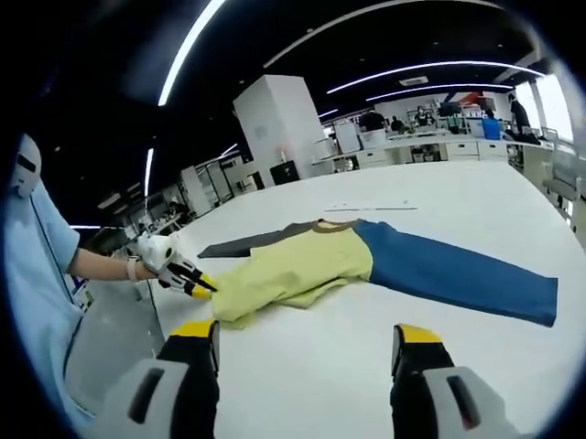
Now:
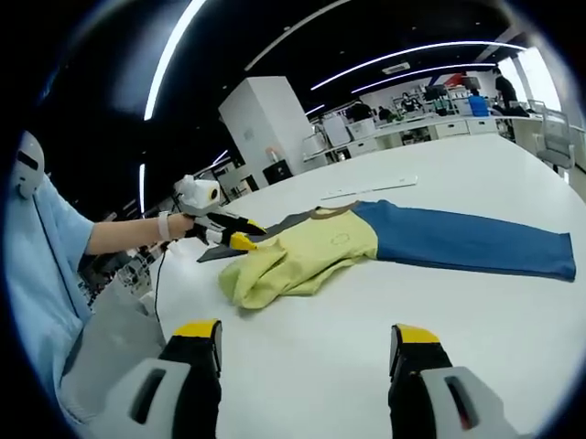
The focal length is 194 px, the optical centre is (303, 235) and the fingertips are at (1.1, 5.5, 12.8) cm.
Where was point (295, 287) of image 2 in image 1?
[291, 298]
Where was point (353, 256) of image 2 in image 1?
[348, 276]
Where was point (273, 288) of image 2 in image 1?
[269, 295]
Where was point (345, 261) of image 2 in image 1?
[340, 279]
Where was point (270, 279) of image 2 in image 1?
[267, 287]
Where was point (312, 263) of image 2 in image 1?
[309, 277]
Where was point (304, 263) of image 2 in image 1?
[301, 276]
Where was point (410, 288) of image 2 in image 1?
[397, 314]
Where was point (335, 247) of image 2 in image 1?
[332, 264]
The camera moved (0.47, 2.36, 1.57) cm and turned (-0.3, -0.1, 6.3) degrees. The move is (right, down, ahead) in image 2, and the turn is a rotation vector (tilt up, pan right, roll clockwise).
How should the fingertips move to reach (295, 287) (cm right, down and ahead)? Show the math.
In image 1: (291, 298)
Lens distortion: too large to triangulate
Estimated depth ≈ 26.7 cm
Right of the camera ≈ -1.1 cm
Down from the camera ≈ 7.4 cm
From the fingertips = (right, down, depth) - fingertips = (-1.1, 7.4, 26.7) - (1.1, 5.5, 12.8) = (-2.2, 1.9, 13.9) cm
Is that point where the fingertips would close? no
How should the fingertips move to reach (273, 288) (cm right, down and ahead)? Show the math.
In image 1: (269, 295)
Lens distortion: too large to triangulate
Estimated depth ≈ 26.8 cm
Right of the camera ≈ -4.3 cm
Down from the camera ≈ 7.7 cm
From the fingertips = (right, down, depth) - fingertips = (-4.3, 7.7, 26.8) - (1.1, 5.5, 12.8) = (-5.4, 2.2, 14.0) cm
Is that point where the fingertips would close? no
